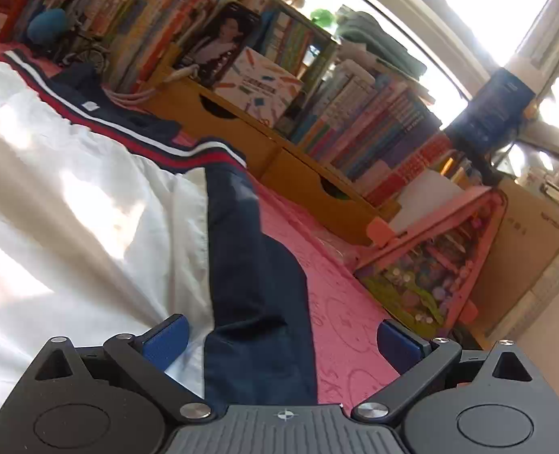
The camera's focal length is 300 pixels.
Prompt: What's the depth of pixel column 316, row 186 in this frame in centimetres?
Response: Around 50.3 cm.

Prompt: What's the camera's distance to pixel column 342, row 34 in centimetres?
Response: Around 48.4 cm.

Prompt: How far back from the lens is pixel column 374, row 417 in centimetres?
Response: Around 5.1 cm.

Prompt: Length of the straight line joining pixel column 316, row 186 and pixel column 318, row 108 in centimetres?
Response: Around 13.6 cm.

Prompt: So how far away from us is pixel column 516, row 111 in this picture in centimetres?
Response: Around 42.7 cm.

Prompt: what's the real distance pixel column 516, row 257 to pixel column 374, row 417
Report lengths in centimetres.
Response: Around 51.5 cm.

